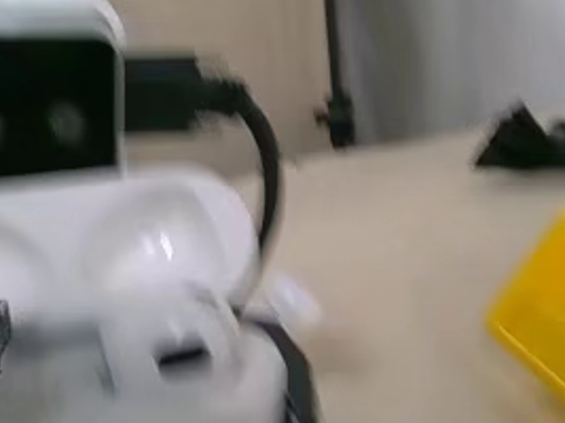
### What is the true 3D distance from the spot at pixel (134, 204) to the spot at pixel (491, 407)?
Around 264 millimetres

### What is the true 3D distance from the spot at pixel (51, 248) to the spot at pixel (216, 252)?
Around 35 millimetres

### is the spot at pixel (491, 407) behind the spot at pixel (7, 83) depth-wise
(Y/N)
Y

### Camera-to-spot at pixel (134, 204) range?
Around 188 millimetres

